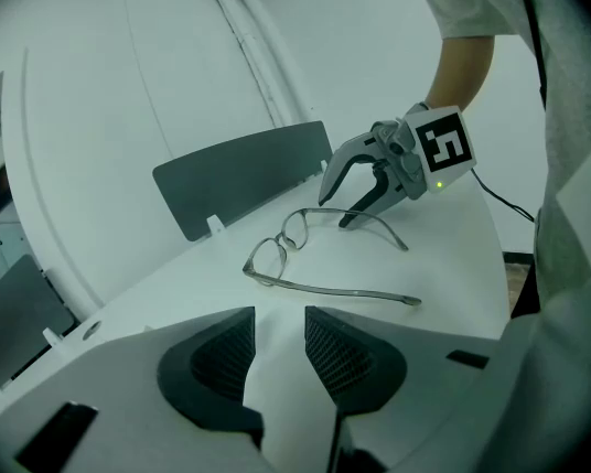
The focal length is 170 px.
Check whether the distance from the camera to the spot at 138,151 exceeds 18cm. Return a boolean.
True

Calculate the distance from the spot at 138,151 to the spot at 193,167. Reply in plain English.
A straight line from the spot at 138,151 to the spot at 193,167 would be 23.5cm long.

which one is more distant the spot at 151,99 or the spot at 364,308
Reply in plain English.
Of the spot at 151,99 and the spot at 364,308, the more remote from the camera is the spot at 151,99.

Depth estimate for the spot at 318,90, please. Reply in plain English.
From where the picture was taken, the spot at 318,90 is about 71.8cm away.

